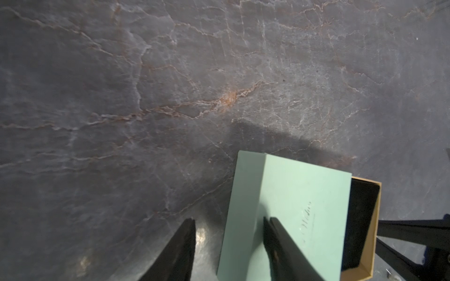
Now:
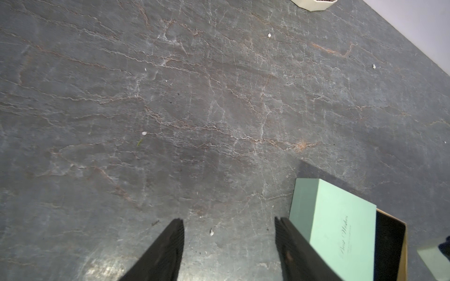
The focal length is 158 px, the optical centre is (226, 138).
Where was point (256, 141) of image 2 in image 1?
[127, 119]
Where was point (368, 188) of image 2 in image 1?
[333, 130]
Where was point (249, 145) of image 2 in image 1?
[113, 130]
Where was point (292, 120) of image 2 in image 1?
[202, 55]
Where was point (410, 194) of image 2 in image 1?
[379, 118]
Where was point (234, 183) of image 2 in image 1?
[97, 218]
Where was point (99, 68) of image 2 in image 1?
out of view
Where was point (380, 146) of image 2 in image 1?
[348, 65]
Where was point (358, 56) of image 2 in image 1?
out of view
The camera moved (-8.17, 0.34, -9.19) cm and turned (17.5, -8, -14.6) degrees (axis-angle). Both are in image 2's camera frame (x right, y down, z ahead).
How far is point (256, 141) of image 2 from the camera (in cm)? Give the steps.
Match in image 1: (127, 119)
Lens distortion: small
Without the rotation = (127, 119) rotated by (-17.5, 8, 14.6) degrees = (158, 147)
Parallax in x = 158 − 256 = -98 px
Pixels from centre = 158 − 226 = -68 px
Depth = (focal length × move right − pixels from centre × move ahead) ÷ parallax = (158 × (-8.17) − (-68) × (-9.19)) ÷ (-98) = (-1290.86 − 624.92) ÷ (-98) = -1915.78 ÷ (-98) = 19.5 cm
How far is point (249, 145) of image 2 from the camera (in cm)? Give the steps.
Match in image 1: (113, 130)
Lens distortion: small
Without the rotation = (113, 130) rotated by (-17.5, 8, 14.6) degrees = (142, 153)
Parallax in x = 142 − 249 = -107 px
Pixels from centre = 142 − 226 = -84 px
Depth = (focal length × move right − pixels from centre × move ahead) ÷ parallax = (158 × (-8.17) − (-84) × (-9.19)) ÷ (-107) = (-1290.86 − 771.96) ÷ (-107) = -2062.82 ÷ (-107) = 19.3 cm
